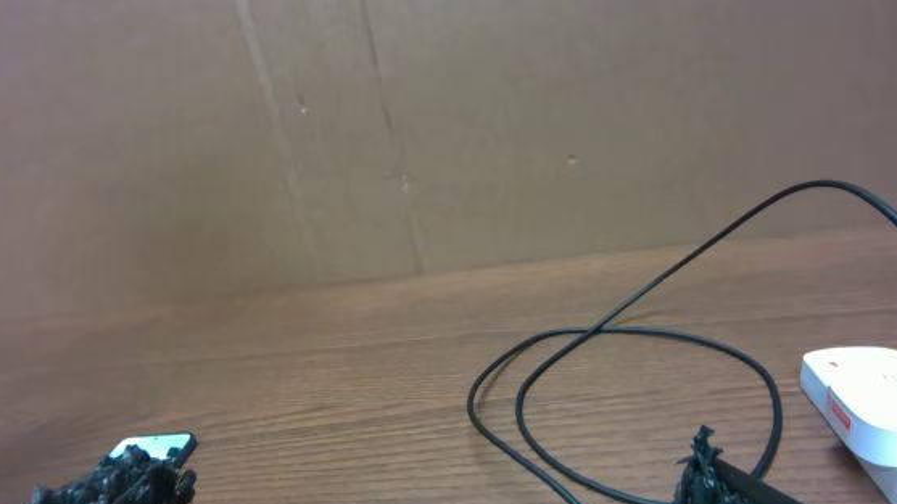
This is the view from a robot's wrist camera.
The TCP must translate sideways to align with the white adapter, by 0.229 m right.
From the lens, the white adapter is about 0.269 m away.
